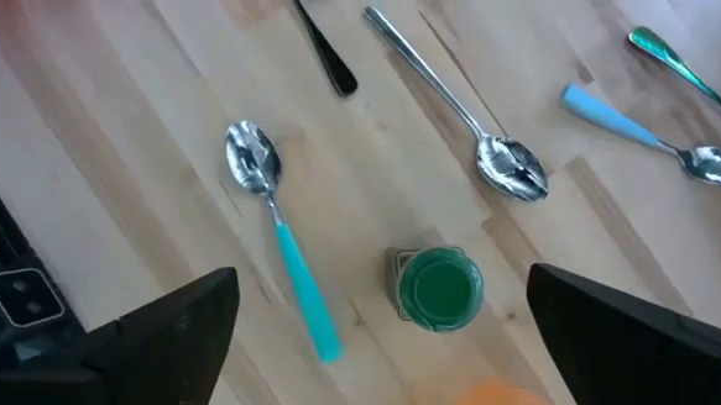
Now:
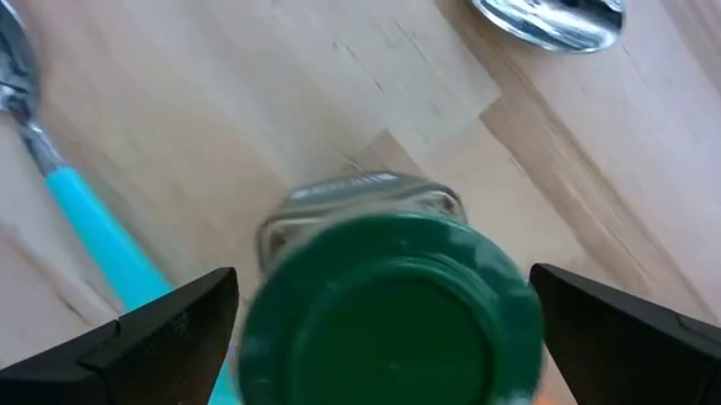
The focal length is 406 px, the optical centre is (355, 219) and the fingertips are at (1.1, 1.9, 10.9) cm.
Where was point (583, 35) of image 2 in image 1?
[528, 195]
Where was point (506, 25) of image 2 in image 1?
[495, 185]
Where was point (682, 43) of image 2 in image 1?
[584, 203]
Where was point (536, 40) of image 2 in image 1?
[507, 193]
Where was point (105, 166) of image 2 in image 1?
[299, 225]
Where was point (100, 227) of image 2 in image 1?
[294, 253]
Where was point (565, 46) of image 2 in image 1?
[522, 198]
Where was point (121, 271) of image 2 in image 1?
[299, 276]
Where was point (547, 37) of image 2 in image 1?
[512, 193]
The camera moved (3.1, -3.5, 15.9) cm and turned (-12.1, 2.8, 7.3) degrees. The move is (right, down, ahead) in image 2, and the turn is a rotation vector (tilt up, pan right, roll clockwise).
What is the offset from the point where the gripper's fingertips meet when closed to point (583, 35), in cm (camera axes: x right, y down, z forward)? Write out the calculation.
Same point in image 1: (528, 195)
Lens distortion: small
Corrected for the turn = (528, 195) rotated by (12.1, -2.8, -7.3) degrees = (502, 87)
Disparity in x = 502 − 583 = -81 px
Pixels from centre = 502 − 355 = 147 px
Depth = (focal length × move right − pixels from centre × move ahead) / disparity = (406 × 3.1 − 147 × 15.9) / (-81) = (1258.6 − 2337.3) / (-81) = -1078.7 / (-81) = 13.3 cm
Right of the camera ≈ 7.6 cm
Down from the camera ≈ -6.2 cm
From the fingertips = (right, down, depth) − fingertips = (7.6, -6.2, 13.3) − (1.1, 1.9, 10.9) = (6.5, -8.1, 2.4) cm
Between the fingers? no
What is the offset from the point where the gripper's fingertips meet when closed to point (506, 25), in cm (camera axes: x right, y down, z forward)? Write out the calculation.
Same point in image 1: (495, 185)
Lens distortion: small
Corrected for the turn = (495, 185) rotated by (12.1, -2.8, -7.3) degrees = (468, 80)
Disparity in y = 80 − 25 = 55 px
Pixels from centre = 80 − 219 = -139 px
Depth = (focal length × move down − pixels from centre × move ahead) / disparity = (406 × (-3.5) − (-139) × 15.9) / 55 = (-1421 − (-2210.1)) / 55 = 789.1 / 55 = 14.3 cm
Right of the camera = (x − centre x) × depth / focal length = (506 − 355) × 14.3 / 406 = 5.3 cm
Down from the camera = (y − centre y) × depth / focal length = (25 − 219) × 14.3 / 406 = -6.8 cm
From the fingertips = (right, down, depth) − fingertips = (5.3, -6.8, 14.3) − (1.1, 1.9, 10.9) = (4.2, -8.7, 3.4) cm
Between the fingers? no
